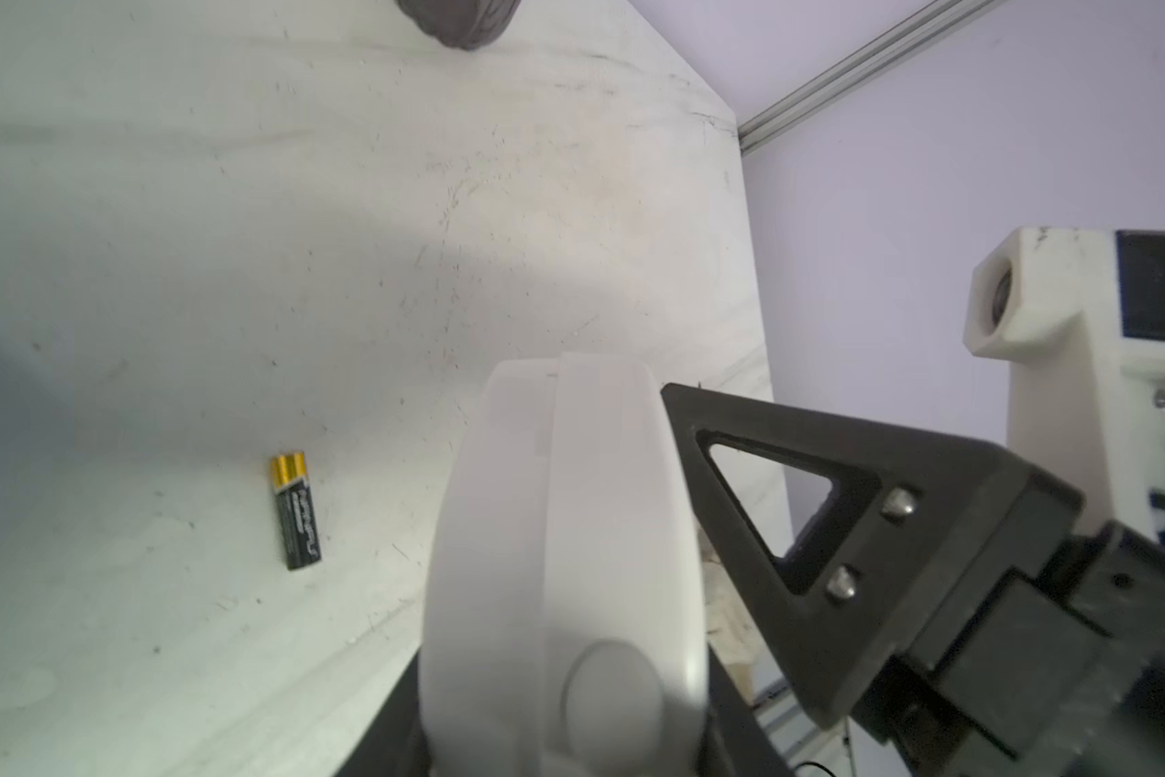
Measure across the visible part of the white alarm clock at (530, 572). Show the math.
Physical size ≈ 3.8 cm
Edges: (429, 572), (701, 572)
Apparent size = 701 - 429 = 272 px
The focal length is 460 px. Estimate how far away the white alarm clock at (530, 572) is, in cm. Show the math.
Distance = focal length × physical size / apparent size = 460 × 3.8 / 272 = 6.4 cm
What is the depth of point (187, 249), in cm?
20.9
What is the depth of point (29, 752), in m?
0.153
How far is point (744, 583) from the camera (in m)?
0.118
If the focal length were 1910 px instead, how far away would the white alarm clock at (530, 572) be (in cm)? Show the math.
Distance = focal length × physical size / apparent size = 1910 × 3.8 / 272 = 26.7 cm
